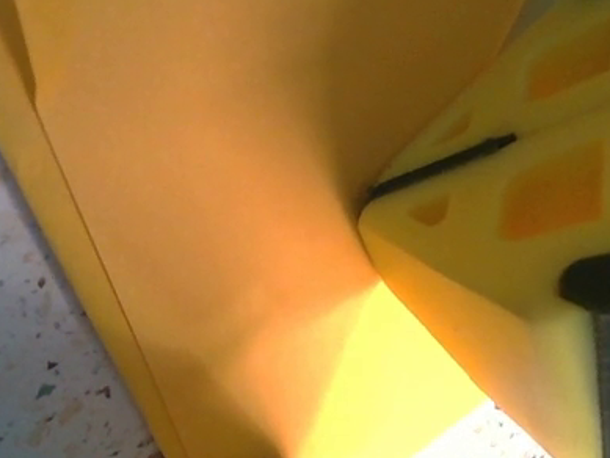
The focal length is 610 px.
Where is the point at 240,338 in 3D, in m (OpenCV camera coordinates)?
(-0.008, 0.014, 0.079)

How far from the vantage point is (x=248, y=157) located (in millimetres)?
73

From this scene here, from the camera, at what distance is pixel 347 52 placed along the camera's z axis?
7.8 centimetres

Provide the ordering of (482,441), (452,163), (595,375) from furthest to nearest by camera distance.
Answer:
(482,441), (452,163), (595,375)

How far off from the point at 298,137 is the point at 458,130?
0.067 feet

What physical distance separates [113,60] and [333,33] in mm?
27

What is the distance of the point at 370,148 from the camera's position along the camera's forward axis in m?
0.083

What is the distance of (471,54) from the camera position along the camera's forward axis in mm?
89

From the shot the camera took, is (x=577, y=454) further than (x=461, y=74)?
No

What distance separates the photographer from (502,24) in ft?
0.300

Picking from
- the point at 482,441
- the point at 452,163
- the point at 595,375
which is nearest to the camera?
the point at 595,375

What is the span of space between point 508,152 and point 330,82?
0.077 feet

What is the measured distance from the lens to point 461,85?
90mm

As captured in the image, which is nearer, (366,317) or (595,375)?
(595,375)

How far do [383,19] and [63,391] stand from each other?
2.36 inches

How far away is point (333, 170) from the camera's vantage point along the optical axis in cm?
8.1

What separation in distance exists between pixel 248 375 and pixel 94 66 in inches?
1.72

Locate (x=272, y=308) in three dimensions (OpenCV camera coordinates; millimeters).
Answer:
(-4, 11, 81)

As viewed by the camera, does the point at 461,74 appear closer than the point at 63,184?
No

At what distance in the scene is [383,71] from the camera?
0.268 ft

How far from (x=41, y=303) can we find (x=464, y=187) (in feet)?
0.159

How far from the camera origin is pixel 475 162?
71 millimetres

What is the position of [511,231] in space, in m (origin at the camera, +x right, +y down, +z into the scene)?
(0.021, 0.000, 0.062)
